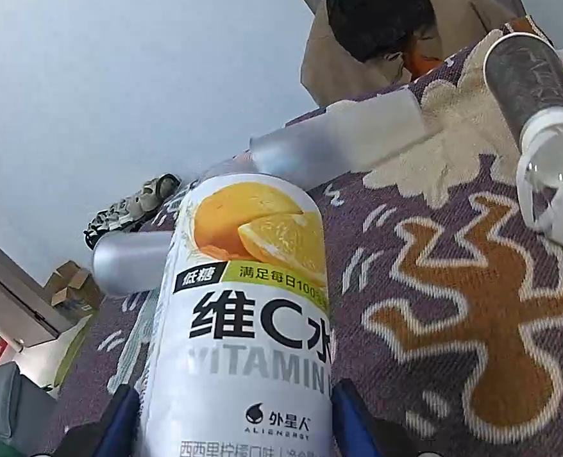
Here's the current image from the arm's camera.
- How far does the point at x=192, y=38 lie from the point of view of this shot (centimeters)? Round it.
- 158 centimeters
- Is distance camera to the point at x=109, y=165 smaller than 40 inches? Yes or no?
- No
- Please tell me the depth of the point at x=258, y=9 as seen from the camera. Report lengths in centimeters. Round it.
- 149 centimeters
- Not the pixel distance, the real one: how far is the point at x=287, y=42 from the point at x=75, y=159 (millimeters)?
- 1296 millimeters
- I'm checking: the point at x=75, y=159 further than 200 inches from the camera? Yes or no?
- No
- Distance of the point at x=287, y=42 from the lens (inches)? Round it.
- 62 inches
